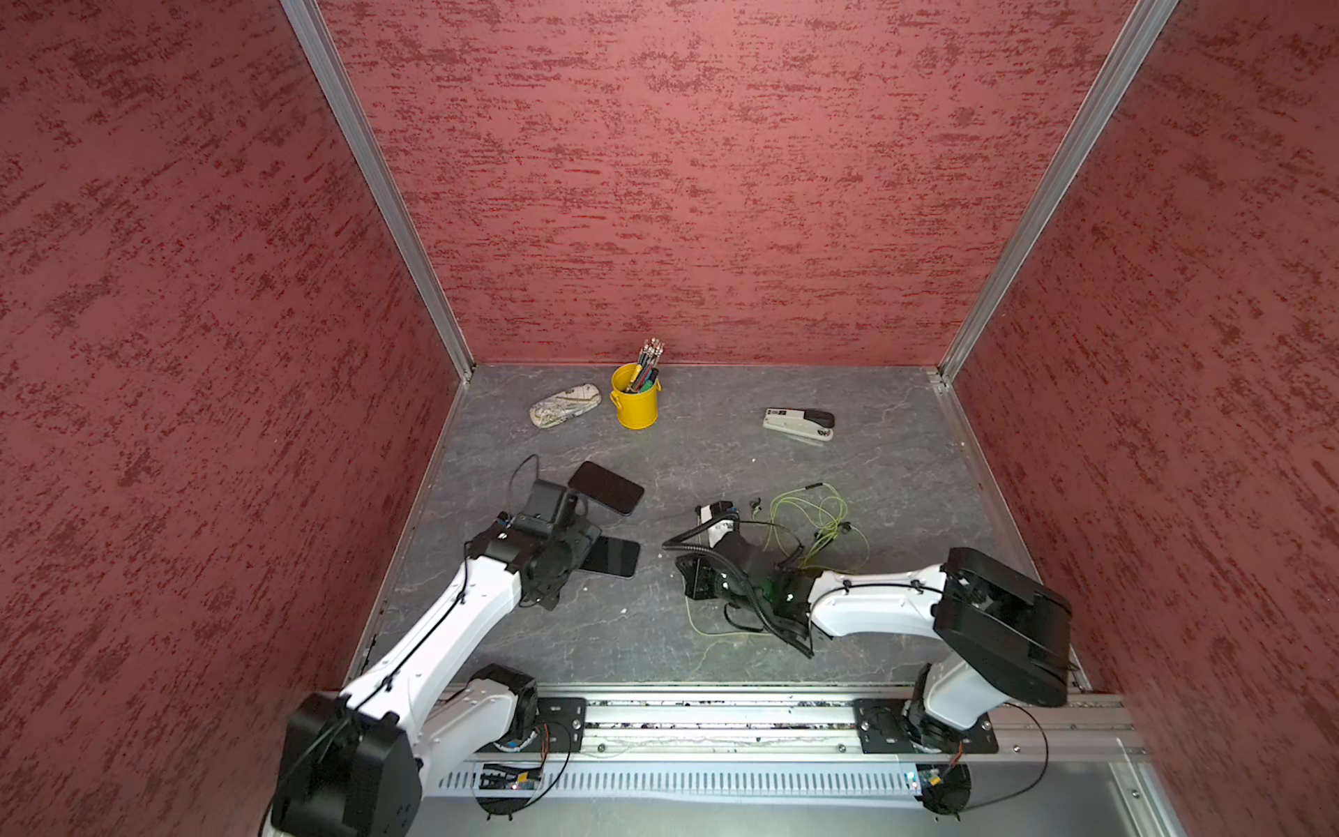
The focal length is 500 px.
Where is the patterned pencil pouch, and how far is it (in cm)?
(572, 401), 112.6 cm
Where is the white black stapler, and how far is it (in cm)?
(806, 423), 108.8 cm
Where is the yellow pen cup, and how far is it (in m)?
(636, 411), 1.086 m
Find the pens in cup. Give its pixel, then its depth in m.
(644, 376), 1.049 m
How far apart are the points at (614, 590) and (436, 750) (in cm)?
41.8
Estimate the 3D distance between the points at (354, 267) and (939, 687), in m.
1.07
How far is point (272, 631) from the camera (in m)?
0.69
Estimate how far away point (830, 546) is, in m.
0.94
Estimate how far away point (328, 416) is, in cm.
79.2
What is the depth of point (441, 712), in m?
0.55
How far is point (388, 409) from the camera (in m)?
0.96
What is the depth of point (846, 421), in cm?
114.5
